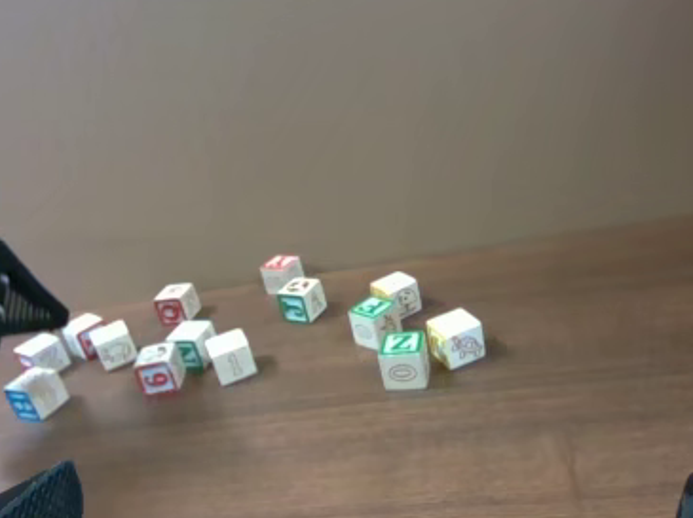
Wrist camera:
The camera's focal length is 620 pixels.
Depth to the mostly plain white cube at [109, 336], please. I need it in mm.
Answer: 531 millimetres
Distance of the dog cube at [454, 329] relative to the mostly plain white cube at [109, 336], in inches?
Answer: 12 inches
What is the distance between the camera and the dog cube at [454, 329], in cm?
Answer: 44 centimetres
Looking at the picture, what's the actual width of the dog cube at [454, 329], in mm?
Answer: 39 millimetres
